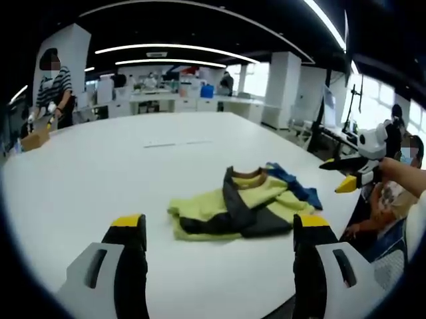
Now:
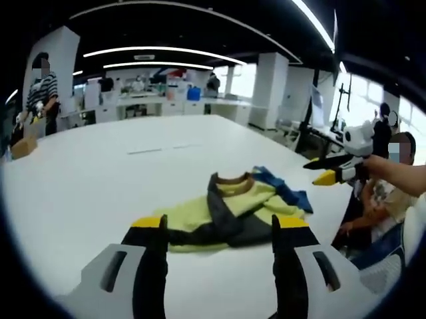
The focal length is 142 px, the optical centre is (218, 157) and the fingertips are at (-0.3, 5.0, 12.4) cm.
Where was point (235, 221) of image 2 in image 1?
[248, 213]
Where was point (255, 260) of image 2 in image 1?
[267, 251]
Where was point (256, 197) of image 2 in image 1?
[269, 191]
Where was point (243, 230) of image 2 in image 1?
[256, 222]
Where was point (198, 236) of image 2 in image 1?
[213, 225]
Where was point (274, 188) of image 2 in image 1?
[286, 183]
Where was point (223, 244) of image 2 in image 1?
[236, 234]
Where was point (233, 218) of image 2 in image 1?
[247, 210]
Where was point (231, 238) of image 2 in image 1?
[244, 229]
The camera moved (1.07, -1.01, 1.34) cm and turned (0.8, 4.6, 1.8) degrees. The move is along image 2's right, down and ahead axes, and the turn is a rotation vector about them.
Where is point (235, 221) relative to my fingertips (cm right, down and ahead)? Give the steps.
Match in image 1: (248, 213)
Lens distortion: small
With the camera's turn undone = (248, 213) rotated by (-0.8, -4.6, -1.8) degrees = (238, 214)
Disparity in y = 214 - 221 = -7 px, too small to triangulate
Depth ≈ 23.6 cm
Right of the camera ≈ 3.0 cm
Down from the camera ≈ 11.6 cm
Offset = (right, down, depth) - fingertips = (3.0, 11.6, 23.6) - (-0.3, 5.0, 12.4) = (3.3, 6.6, 11.2) cm
Between the fingers? no
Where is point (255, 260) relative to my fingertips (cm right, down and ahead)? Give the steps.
Match in image 1: (267, 251)
Lens distortion: too large to triangulate
Depth ≈ 18.5 cm
Right of the camera ≈ 6.1 cm
Down from the camera ≈ 17.3 cm
Offset = (right, down, depth) - fingertips = (6.1, 17.3, 18.5) - (-0.3, 5.0, 12.4) = (6.4, 12.3, 6.1) cm
Between the fingers? no
